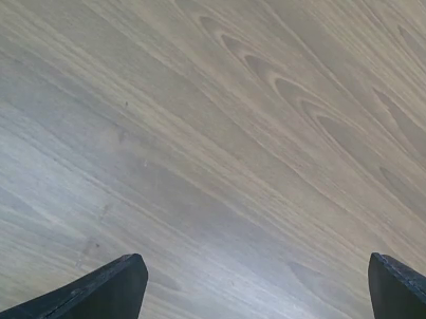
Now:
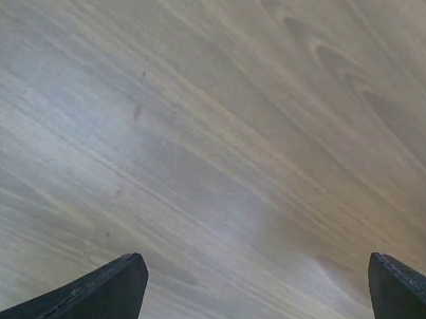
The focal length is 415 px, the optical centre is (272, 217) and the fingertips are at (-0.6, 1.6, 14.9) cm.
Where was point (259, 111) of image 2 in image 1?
[229, 134]
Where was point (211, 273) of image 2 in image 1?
[193, 279]
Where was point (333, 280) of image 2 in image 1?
[305, 284]
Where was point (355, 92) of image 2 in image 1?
[311, 117]
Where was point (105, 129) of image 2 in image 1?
[93, 152]
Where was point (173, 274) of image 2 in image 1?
[158, 280]
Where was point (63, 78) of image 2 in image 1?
[57, 109]
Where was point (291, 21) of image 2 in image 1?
[252, 59]
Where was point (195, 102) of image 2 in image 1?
[172, 128]
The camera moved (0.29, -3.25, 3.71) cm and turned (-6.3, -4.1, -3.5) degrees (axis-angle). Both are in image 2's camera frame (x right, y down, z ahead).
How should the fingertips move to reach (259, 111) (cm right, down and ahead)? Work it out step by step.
Same point in image 1: (229, 134)
Lens distortion: small
Without the rotation = (229, 134) rotated by (6.3, 4.1, 3.5) degrees = (265, 84)
Shift in y = 84 - 111 = -27 px
Pixels from centre = 84 - 217 = -133 px
Depth = (focal length * move down - pixels from centre * move ahead) / shift = (415 * (-3.25) - (-133) * 3.71) / (-27) = (-1348.75 - (-493.43)) / (-27) = -855.32 / (-27) = 31.7 cm
Right of the camera = (x - centre x) * depth / focal length = (259 - 272) * 31.7 / 415 = -1.0 cm
Down from the camera = (y - centre y) * depth / focal length = (111 - 217) * 31.7 / 415 = -8.1 cm
From the fingertips = (right, down, depth) - fingertips = (-1.0, -8.1, 31.7) - (-0.6, 1.6, 14.9) = (-0.4, -9.7, 16.8) cm
Between the fingers? no
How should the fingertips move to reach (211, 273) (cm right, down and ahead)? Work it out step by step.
Same point in image 1: (193, 279)
Lens distortion: small
Without the rotation = (193, 279) rotated by (6.3, 4.1, 3.5) degrees = (222, 229)
Shift in y = 229 - 273 = -44 px
Pixels from centre = 229 - 217 = 12 px
Depth = (focal length * move down - pixels from centre * move ahead) / shift = (415 * (-3.25) - 12 * 3.71) / (-44) = (-1348.75 - 44.52) / (-44) = -1393.27 / (-44) = 31.7 cm
Right of the camera = (x - centre x) * depth / focal length = (211 - 272) * 31.7 / 415 = -4.7 cm
Down from the camera = (y - centre y) * depth / focal length = (273 - 217) * 31.7 / 415 = 4.3 cm
From the fingertips = (right, down, depth) - fingertips = (-4.7, 4.3, 31.7) - (-0.6, 1.6, 14.9) = (-4.1, 2.7, 16.8) cm
Between the fingers? no
